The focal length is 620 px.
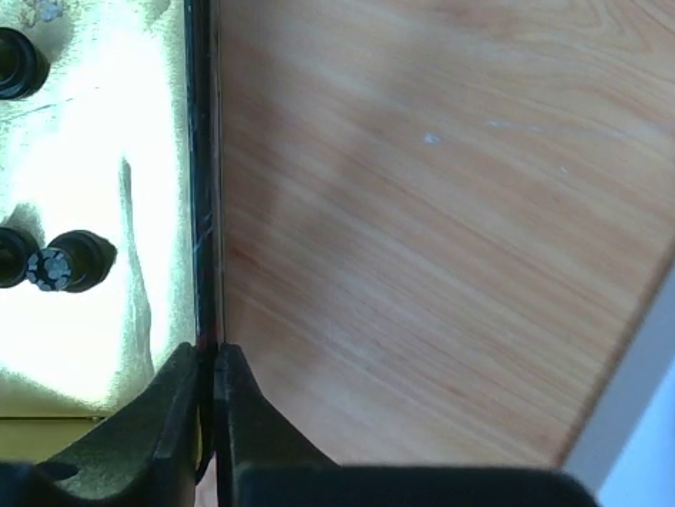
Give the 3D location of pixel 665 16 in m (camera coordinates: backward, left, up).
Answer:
(-0.192, -0.091, 0.066)

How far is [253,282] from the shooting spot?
0.189 m

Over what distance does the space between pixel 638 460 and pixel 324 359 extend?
3.71 inches

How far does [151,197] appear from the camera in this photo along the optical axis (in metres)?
0.168

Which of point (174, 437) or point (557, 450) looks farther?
point (557, 450)

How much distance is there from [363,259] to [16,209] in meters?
0.104

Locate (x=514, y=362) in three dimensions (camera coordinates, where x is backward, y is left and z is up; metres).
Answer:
(-0.203, -0.054, -0.034)

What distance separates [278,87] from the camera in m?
0.181

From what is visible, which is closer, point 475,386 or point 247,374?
point 247,374

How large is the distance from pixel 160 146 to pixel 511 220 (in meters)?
0.106

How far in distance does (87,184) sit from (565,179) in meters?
0.140

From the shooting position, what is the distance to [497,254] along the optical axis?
19.7cm

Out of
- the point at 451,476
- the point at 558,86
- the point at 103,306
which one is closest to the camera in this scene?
the point at 451,476

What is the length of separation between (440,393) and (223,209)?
9.0 cm

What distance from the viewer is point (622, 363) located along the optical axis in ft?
0.670

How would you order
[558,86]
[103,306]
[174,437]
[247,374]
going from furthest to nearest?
[558,86] → [103,306] → [247,374] → [174,437]

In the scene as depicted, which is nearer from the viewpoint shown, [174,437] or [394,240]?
[174,437]

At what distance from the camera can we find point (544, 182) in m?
0.195

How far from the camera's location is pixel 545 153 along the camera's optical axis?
0.194 meters

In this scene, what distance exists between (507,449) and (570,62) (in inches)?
4.71

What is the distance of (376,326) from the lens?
0.196 meters

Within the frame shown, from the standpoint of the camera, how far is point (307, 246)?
0.189m

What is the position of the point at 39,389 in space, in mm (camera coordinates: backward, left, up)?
(-172, 89, -41)
